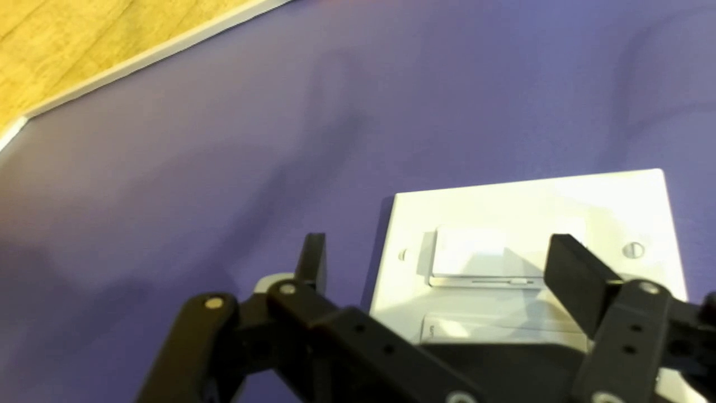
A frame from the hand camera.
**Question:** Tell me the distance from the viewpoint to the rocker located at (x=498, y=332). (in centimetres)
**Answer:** 16.2

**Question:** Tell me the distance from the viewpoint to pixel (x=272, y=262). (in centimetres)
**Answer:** 25.6

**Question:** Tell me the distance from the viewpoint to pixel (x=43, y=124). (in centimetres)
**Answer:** 82.9

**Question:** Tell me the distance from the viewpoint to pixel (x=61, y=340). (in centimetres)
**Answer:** 31.9

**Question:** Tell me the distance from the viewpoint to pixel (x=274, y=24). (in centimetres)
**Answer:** 53.1

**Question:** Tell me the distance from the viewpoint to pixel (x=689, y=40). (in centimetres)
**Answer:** 20.5

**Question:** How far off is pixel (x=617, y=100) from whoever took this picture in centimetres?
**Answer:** 20.4

